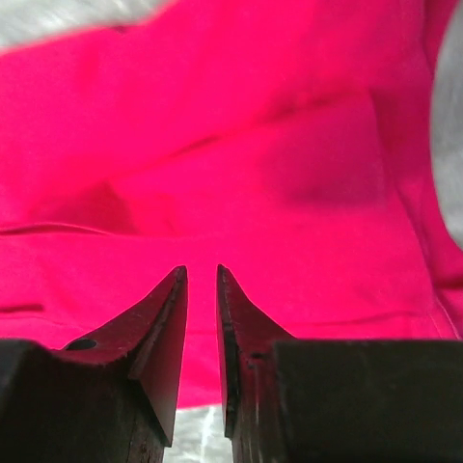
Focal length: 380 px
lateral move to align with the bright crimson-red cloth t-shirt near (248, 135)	right 21 mm
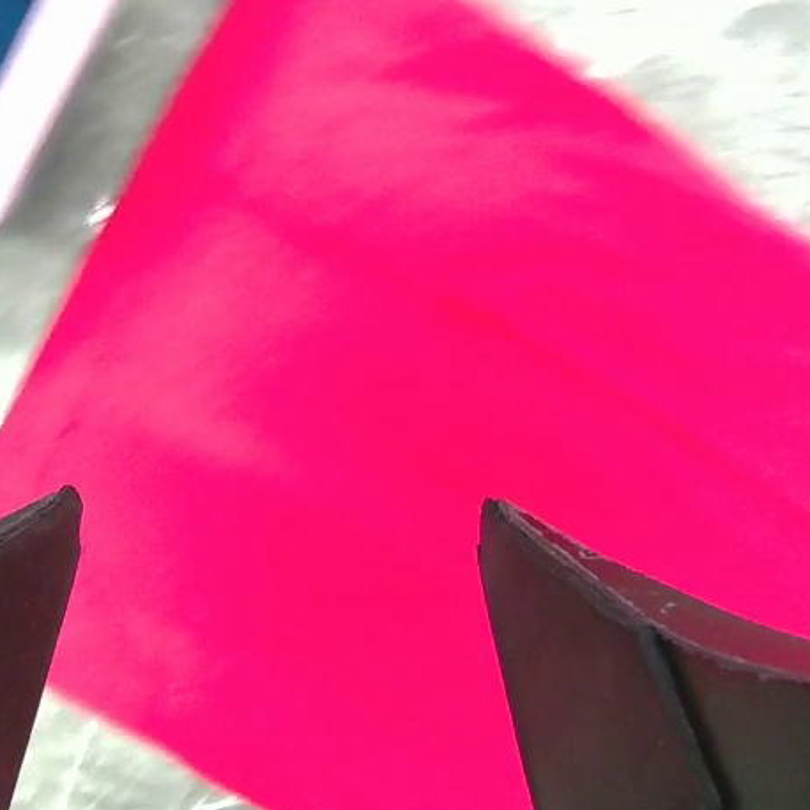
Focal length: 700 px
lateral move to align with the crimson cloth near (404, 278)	right 44 mm
